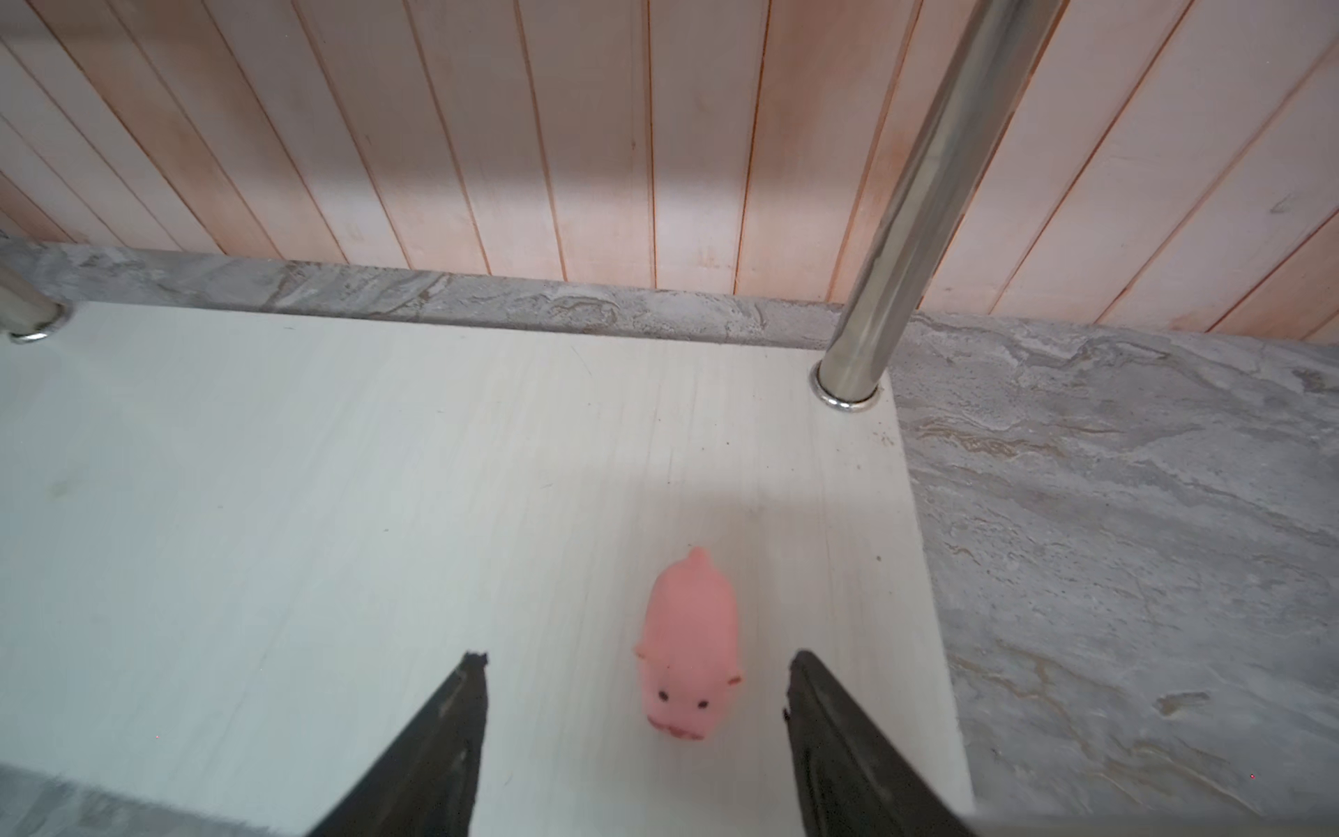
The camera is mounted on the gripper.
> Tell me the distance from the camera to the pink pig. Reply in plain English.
Measured from the camera, the pink pig is 0.141 metres away.
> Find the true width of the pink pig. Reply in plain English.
The estimated width of the pink pig is 0.031 metres.
